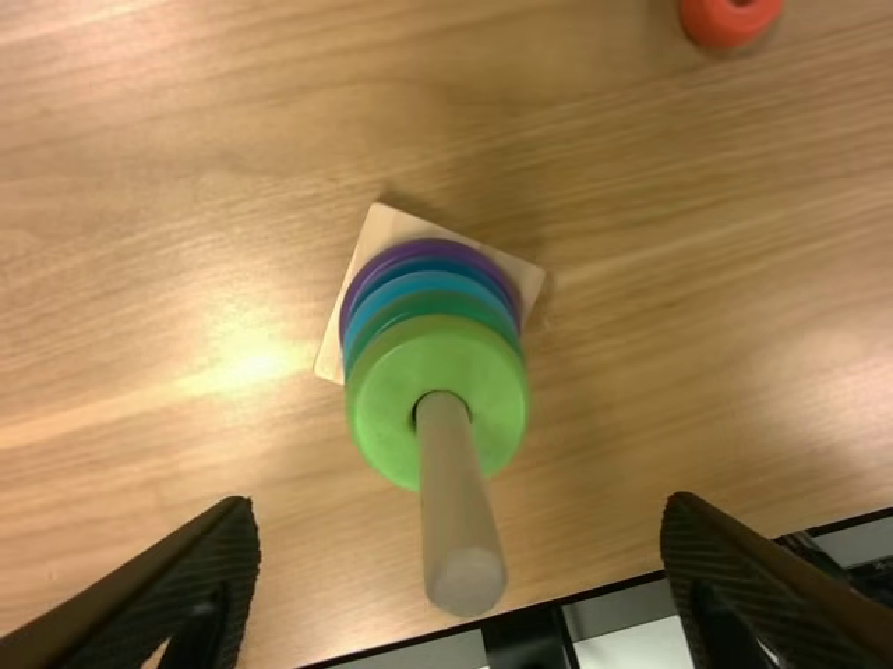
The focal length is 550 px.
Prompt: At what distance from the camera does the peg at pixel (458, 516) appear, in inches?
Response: The peg at pixel (458, 516) sits about 3.8 inches away.

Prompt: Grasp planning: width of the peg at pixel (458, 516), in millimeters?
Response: Roughly 13 millimeters.

